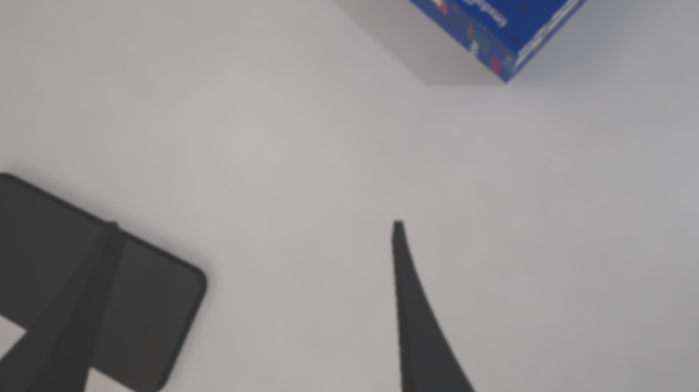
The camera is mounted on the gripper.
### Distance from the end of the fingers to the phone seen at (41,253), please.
9.3 inches

